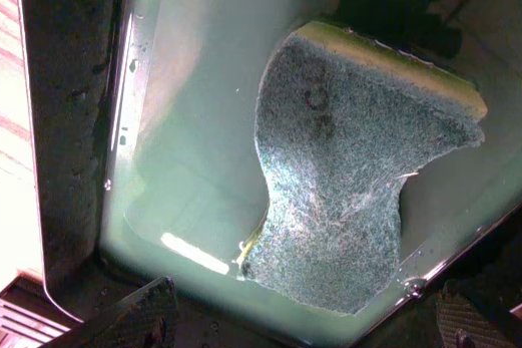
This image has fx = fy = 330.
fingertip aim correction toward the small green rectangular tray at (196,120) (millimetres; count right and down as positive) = [-47, -34]
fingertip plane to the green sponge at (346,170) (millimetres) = 28
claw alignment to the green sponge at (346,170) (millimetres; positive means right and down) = [14, -28]
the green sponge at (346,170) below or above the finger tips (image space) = above
